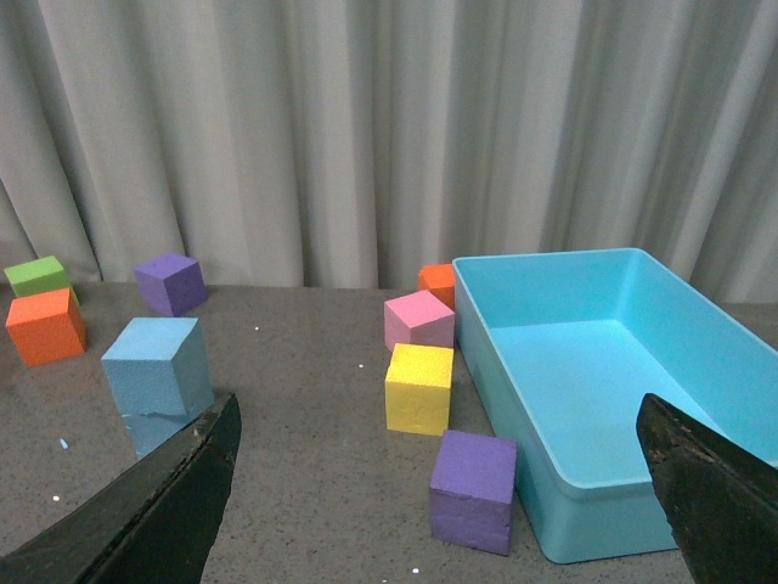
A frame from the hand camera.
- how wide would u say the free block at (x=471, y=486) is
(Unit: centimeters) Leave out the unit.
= 5.7
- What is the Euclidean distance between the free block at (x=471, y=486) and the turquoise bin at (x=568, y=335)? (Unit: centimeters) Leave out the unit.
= 33.0
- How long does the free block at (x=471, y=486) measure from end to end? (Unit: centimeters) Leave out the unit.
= 8.2
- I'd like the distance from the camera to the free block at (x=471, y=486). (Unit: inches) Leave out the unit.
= 13.4
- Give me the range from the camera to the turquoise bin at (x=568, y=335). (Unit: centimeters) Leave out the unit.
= 61.2
